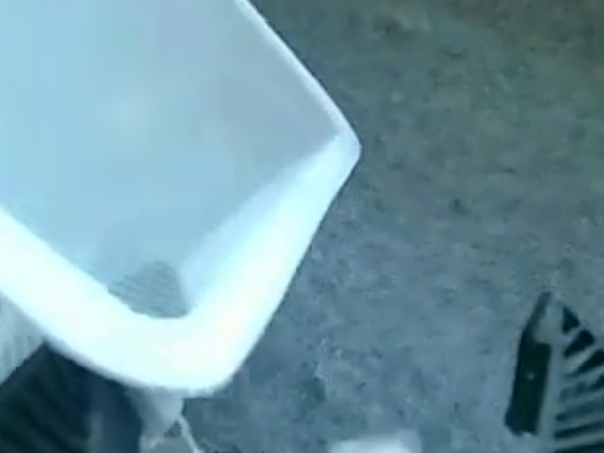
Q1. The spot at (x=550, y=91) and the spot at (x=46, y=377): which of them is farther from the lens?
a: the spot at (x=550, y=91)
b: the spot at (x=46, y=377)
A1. a

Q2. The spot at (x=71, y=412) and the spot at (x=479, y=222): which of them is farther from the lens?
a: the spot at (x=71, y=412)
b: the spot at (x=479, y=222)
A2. b

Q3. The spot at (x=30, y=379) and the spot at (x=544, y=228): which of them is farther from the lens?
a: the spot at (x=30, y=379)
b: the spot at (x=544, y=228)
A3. b

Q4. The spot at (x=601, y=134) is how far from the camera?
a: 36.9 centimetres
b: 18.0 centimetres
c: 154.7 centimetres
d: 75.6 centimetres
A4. a

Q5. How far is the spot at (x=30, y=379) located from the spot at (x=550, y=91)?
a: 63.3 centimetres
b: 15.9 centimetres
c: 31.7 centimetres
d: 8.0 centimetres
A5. c

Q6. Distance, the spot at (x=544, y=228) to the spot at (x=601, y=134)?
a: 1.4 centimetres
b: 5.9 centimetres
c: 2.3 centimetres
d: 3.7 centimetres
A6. b

